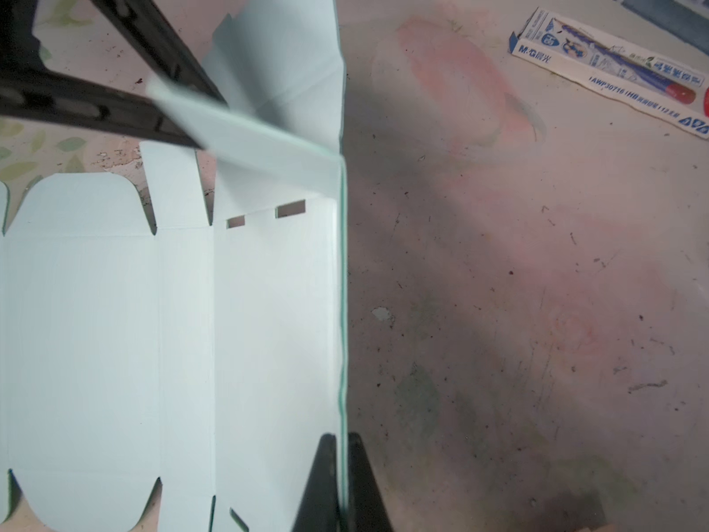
<question>Which is more close to camera, pixel (44,191) or pixel (297,43)?</question>
<answer>pixel (297,43)</answer>
<question>Need depth of pixel (636,109) from the camera. [centimeters]</question>
<answer>29.8</answer>
<question>How far would I have to move to get from pixel (684,241) to pixel (558,46) in a straight line, in centimeters?</question>
<answer>19.3</answer>
<question>Quick check: how far is pixel (44,191) from pixel (636,109), in centimeters?</question>
<answer>52.3</answer>
<question>Depth-wise, how much farther is pixel (558,46) than pixel (684,241), in centimeters?</question>
<answer>4.5</answer>
<question>Need depth of pixel (289,217) from the camera. [centimeters]</question>
<answer>11.2</answer>
<question>Is the camera more than 30 centimeters away from pixel (277,305)? True or false?</question>
<answer>False.</answer>
<question>Please determine how far apart pixel (277,305) and pixel (297,43) are. [centimeters]</question>
<answer>8.8</answer>
